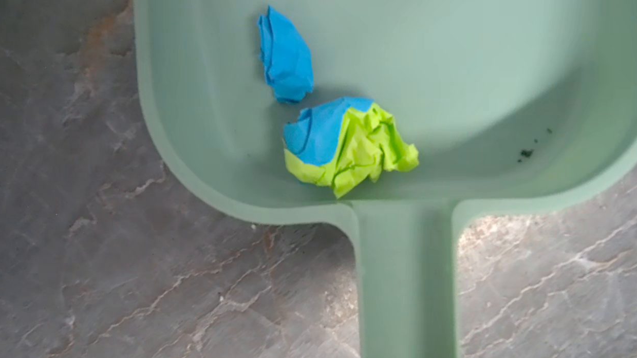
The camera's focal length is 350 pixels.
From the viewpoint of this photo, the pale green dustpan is 11.9 cm away.
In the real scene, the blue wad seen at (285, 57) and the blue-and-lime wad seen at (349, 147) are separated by 3.5 cm, point to point.
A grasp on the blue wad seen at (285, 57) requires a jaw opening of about 1.7 cm.
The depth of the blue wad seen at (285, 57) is 11.2 cm.
